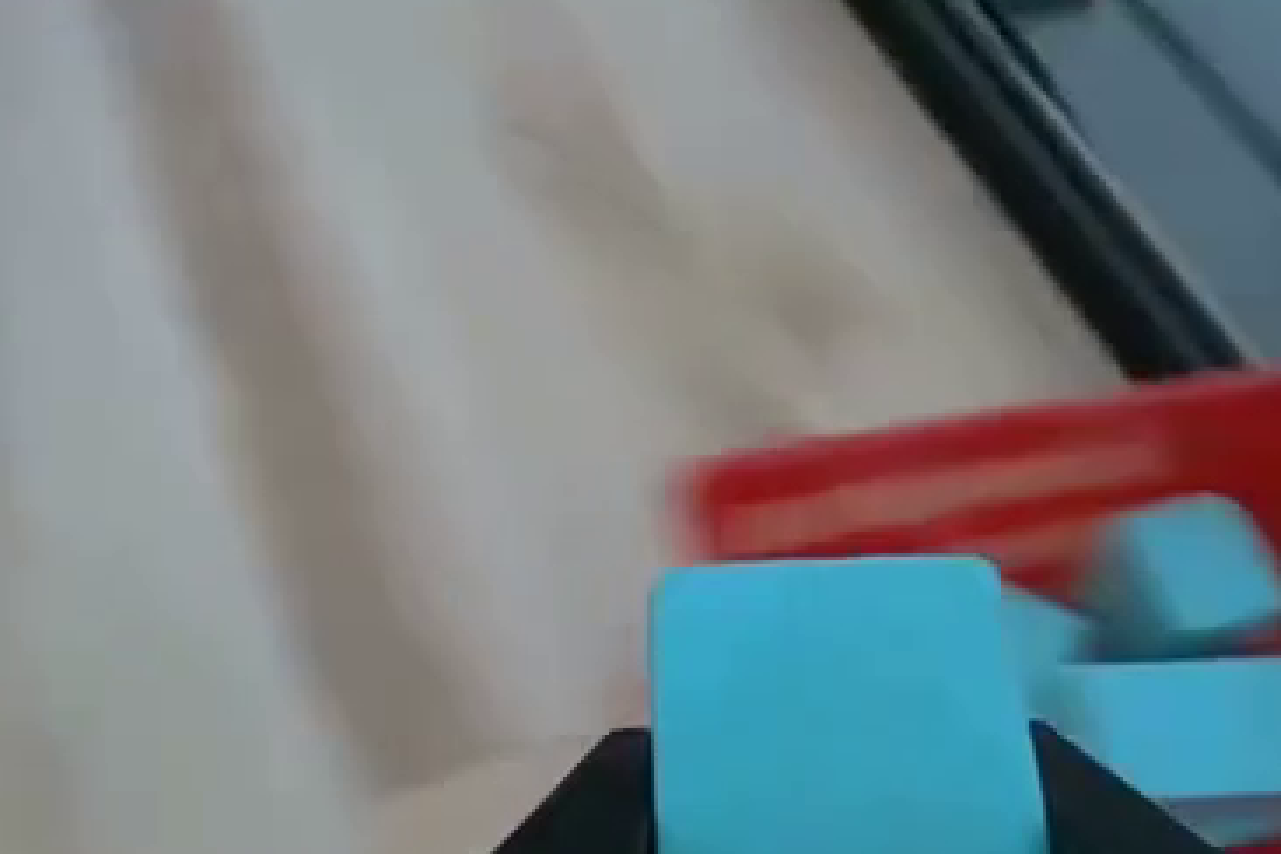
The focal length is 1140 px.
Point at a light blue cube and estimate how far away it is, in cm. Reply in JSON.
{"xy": [848, 768], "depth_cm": 8.1}
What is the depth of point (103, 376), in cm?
25.4
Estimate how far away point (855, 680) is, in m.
0.08
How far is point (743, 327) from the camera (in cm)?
29.1
